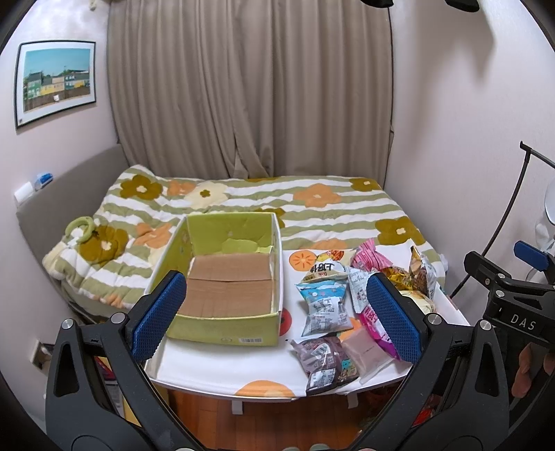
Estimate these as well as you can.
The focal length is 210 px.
**Question:** How far does the spot at pixel (212,176) lie from the point of view of this shot, in feet? Answer in a sentence.
**Answer:** That's 5 ft.

**Question:** Estimate, in the real 3D scene, the distance from the spot at pixel (351,324) to the spot at pixel (212,176). (in feet) Tell me briefly.
**Answer:** Roughly 5 ft in a straight line.

**Question:** For my depth test, please say which of the spot at pixel (374,201) and the spot at pixel (210,147) is the farther object. Answer in a sentence.
**Answer:** The spot at pixel (210,147) is further.

**Question:** Taking 2 ft as the threshold, is the spot at pixel (351,324) beyond it from the camera? Write 1 for yes and 0 for no.
**Answer:** 0

**Question:** In terms of depth, which comes first from the camera: the spot at pixel (284,117) or the spot at pixel (302,339)? Answer in a sentence.
**Answer:** The spot at pixel (302,339) is the nearer one.

**Question:** I want to know how far the spot at pixel (357,129) is from the camera. (in feet) Tell me briefly.
**Answer:** Estimated at 5 ft.

**Question:** How far is the spot at pixel (357,129) away from the spot at pixel (302,339), in feet? Tell me briefly.
**Answer:** Somewhere around 5 ft.

